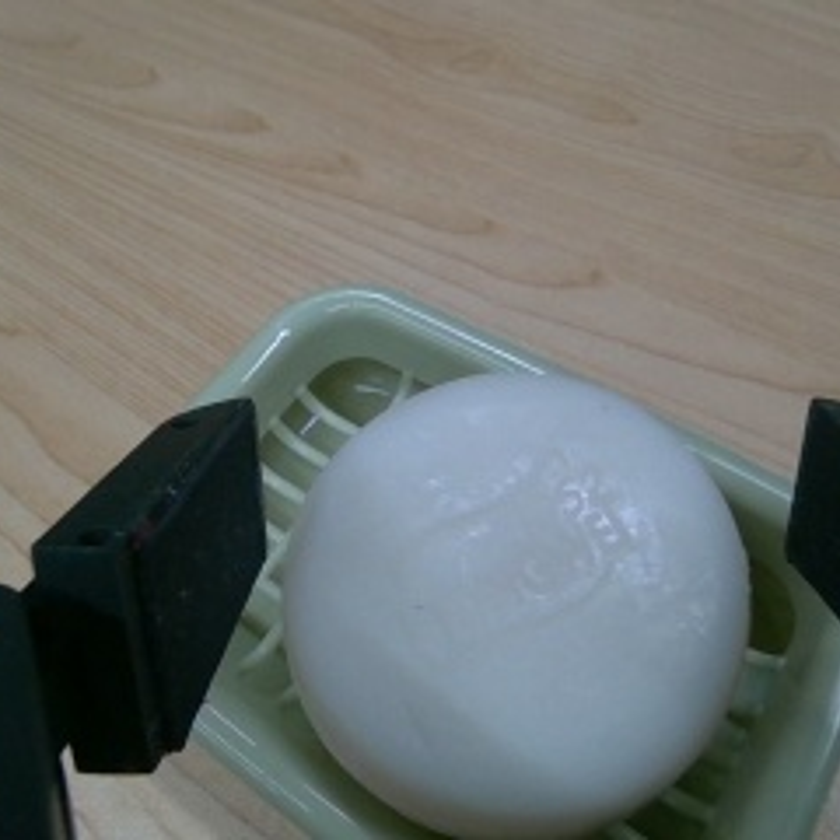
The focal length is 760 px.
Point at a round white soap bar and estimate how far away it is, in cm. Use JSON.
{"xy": [519, 568], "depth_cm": 10.1}
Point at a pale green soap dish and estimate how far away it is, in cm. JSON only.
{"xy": [355, 348], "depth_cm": 15.8}
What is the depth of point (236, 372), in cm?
14.6
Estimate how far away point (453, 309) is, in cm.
19.2
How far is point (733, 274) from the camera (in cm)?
19.1
